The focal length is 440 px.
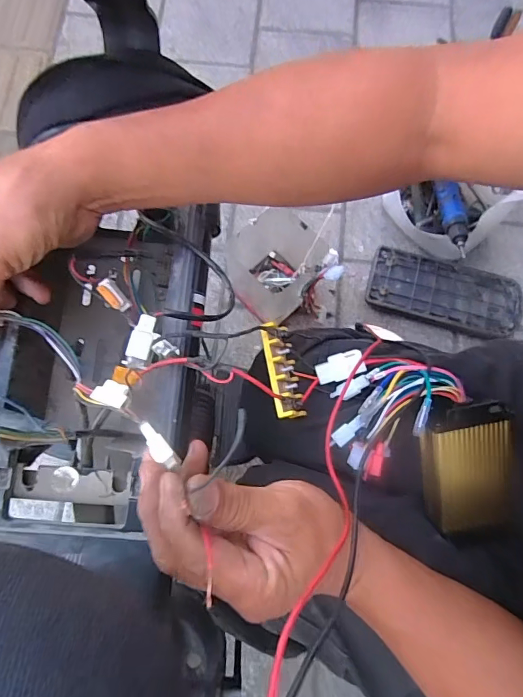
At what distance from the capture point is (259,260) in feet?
2.87

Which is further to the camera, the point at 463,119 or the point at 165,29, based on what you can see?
the point at 165,29

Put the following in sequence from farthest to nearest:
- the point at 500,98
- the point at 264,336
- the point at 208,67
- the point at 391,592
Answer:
the point at 208,67, the point at 264,336, the point at 391,592, the point at 500,98

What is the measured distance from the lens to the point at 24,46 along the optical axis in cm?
103.8

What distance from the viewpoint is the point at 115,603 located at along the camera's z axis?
0.18 meters

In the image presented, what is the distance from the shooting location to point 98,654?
0.15 meters

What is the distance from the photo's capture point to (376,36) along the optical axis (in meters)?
1.11

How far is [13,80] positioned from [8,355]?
1.03m

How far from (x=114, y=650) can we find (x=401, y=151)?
0.29 m

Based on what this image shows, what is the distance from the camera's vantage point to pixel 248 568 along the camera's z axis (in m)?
0.24

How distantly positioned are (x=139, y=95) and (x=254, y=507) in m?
0.32

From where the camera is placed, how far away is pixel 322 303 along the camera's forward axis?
875mm

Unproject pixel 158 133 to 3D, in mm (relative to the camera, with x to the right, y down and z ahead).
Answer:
(-62, -128, 261)

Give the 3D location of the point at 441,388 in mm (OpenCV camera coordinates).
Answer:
(149, 33, 360)

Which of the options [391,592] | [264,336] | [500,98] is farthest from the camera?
[264,336]

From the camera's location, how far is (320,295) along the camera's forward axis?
879mm

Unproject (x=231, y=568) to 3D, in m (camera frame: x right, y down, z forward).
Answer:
(-0.016, 0.116, 0.231)

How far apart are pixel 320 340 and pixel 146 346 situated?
0.20 m

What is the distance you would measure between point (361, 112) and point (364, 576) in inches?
11.23

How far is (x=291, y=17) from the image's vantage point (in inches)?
42.27

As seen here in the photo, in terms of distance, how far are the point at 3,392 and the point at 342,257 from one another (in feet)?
2.36

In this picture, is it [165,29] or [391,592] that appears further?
[165,29]

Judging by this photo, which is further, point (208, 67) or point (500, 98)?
point (208, 67)
